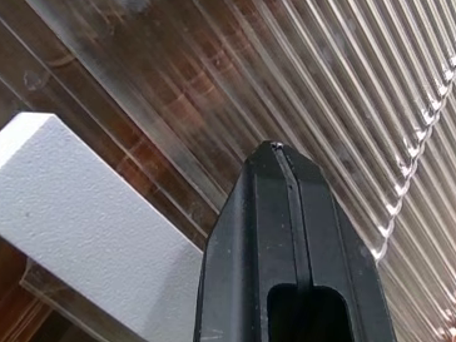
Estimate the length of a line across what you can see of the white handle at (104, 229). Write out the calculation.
Physical size ≈ 1.7 cm
Edge pixels: (60, 278), (138, 193)
Apparent size = √((138 - 60)² + (278 - 193)²) = 115 px
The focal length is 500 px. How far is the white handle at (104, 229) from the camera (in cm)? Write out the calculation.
Distance = focal length × physical size / apparent size = 500 × 1.7 / 115 = 7.4 cm
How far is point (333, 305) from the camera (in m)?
0.069
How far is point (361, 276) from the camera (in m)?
0.073
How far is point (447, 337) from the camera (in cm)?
18.4
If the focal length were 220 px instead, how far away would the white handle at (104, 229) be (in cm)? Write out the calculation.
Distance = focal length × physical size / apparent size = 220 × 1.7 / 115 = 3.3 cm
